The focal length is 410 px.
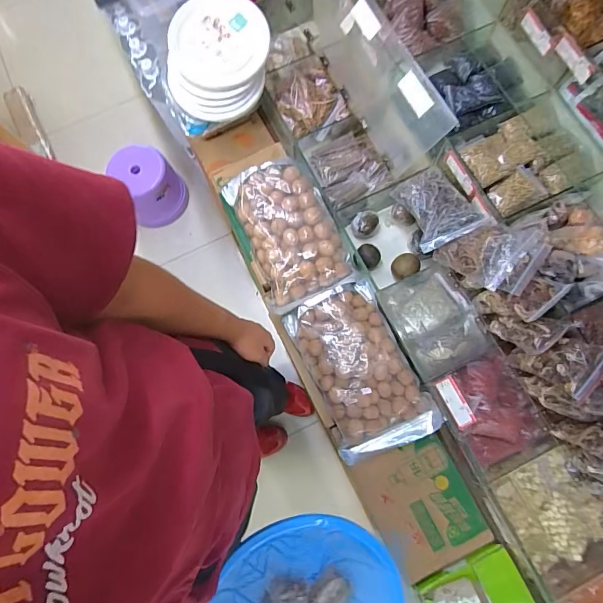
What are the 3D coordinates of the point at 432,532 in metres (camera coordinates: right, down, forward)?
(0.243, 0.428, 0.761)

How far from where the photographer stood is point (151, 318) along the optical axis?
1.631ft

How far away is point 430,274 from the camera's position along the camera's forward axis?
84.9cm

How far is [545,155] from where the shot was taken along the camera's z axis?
798mm

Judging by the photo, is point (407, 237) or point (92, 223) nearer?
point (92, 223)

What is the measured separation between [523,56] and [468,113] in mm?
140

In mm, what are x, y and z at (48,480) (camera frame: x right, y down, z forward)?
(-130, 92, 210)

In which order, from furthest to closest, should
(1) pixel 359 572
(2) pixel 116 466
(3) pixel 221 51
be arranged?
(3) pixel 221 51 → (1) pixel 359 572 → (2) pixel 116 466

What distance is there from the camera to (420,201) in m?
0.816

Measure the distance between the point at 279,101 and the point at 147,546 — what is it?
93.6 centimetres

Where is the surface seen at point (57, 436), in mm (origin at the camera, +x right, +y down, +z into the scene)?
(-131, 72, 219)

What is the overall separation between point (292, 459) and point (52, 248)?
1.200 m

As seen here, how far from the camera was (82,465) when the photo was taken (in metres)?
0.236

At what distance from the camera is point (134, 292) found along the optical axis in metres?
0.466

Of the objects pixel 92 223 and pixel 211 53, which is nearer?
pixel 92 223

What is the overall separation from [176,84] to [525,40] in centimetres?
72.8

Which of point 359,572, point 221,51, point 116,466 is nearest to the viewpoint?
point 116,466

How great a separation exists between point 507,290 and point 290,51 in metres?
0.823

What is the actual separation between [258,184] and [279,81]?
325 millimetres

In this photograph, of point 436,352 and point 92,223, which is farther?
point 436,352

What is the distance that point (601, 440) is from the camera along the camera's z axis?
2.118 ft

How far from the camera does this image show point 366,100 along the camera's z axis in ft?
3.182

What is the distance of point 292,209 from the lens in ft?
2.830
